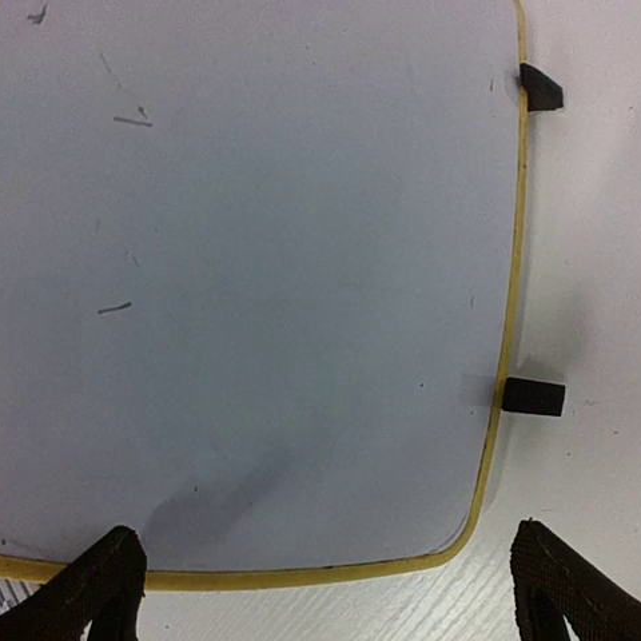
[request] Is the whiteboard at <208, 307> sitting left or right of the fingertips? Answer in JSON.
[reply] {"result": "left"}
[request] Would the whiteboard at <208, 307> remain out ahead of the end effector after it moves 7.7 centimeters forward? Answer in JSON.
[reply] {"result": false}
